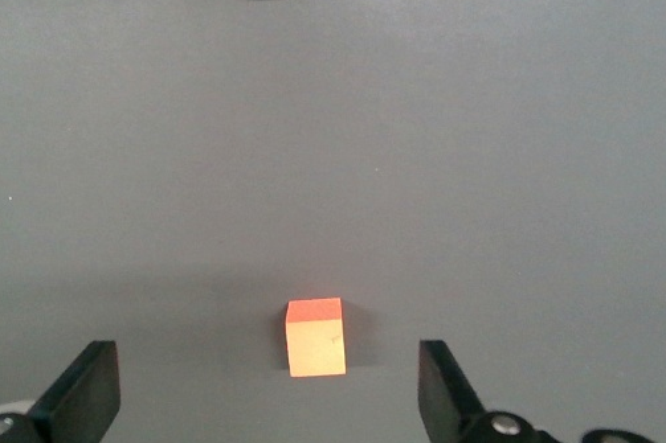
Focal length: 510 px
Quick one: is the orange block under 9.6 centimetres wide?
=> yes
